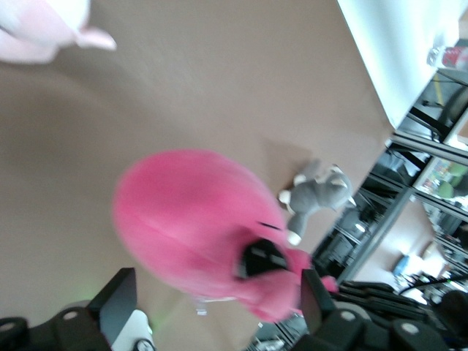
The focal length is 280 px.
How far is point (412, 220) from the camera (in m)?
1.856
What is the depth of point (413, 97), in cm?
113.0
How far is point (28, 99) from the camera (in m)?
0.420
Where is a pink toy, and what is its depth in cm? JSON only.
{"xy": [191, 208], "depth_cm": 25.1}
